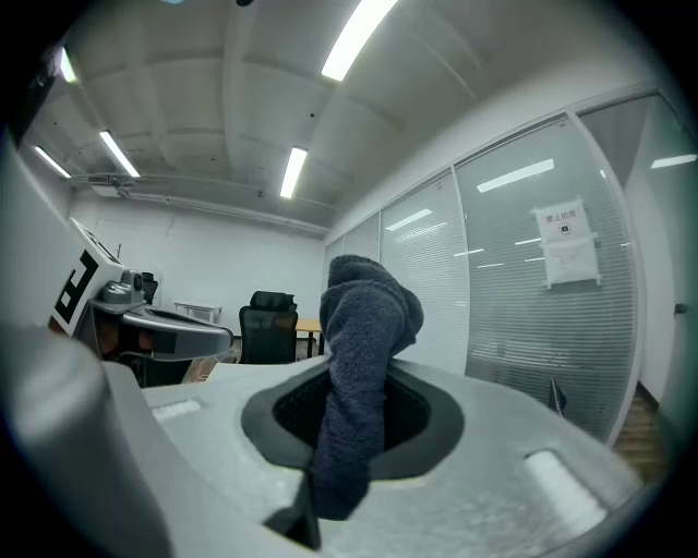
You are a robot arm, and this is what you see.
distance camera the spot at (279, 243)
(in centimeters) Around 427.7 centimeters
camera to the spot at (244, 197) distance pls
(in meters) Around 3.819 meters
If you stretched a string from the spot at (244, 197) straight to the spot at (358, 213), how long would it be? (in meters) Around 3.232 meters
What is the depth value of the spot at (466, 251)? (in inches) Around 47.6 inches
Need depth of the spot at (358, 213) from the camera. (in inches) Around 122.0 inches
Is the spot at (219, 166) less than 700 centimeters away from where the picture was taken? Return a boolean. True
